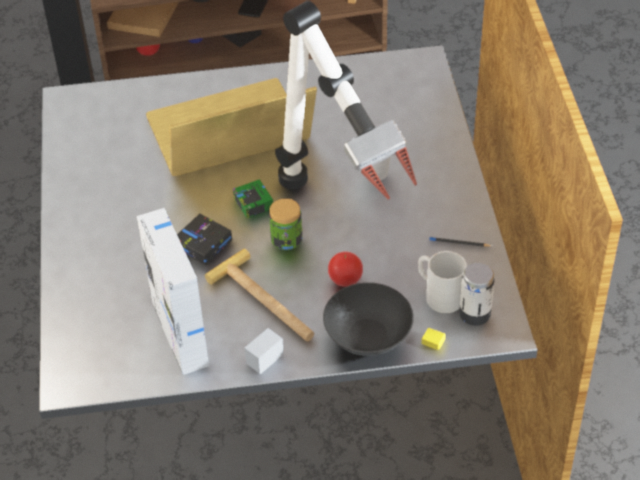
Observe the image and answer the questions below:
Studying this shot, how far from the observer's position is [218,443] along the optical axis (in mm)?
3743

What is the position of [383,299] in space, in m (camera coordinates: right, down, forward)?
(0.136, 0.127, 2.872)

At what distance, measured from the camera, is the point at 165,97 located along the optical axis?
338.0 cm

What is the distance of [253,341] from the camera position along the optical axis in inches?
109.28

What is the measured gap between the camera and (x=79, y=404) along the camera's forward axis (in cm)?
274.4

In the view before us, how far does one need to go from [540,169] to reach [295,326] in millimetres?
677

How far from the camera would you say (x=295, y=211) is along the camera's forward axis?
2959 mm

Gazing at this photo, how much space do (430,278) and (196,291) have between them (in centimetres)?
51.8

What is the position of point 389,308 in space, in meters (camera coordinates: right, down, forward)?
(0.148, 0.146, 2.867)

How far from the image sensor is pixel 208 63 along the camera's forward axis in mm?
4160

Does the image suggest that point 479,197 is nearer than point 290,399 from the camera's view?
Yes

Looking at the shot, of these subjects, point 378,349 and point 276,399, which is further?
point 276,399

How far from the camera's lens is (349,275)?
113.91 inches

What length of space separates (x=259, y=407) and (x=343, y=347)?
1116mm

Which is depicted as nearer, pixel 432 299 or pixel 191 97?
pixel 432 299

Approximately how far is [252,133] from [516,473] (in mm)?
1234

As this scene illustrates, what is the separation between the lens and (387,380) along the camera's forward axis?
12.714 feet

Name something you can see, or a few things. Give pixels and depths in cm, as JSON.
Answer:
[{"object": "jar", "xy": [285, 224], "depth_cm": 295.5}, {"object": "box", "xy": [204, 238], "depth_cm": 300.2}]
